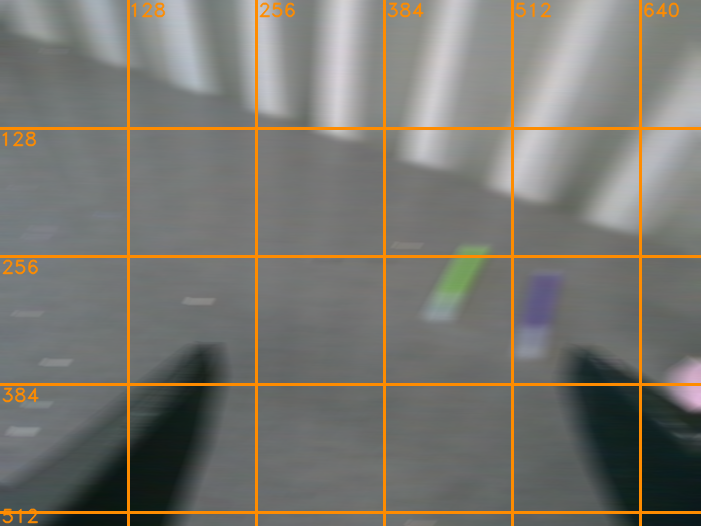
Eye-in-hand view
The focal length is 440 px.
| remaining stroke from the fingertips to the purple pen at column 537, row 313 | 31.0 cm |
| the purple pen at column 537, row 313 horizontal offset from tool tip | right: 19.6 cm |
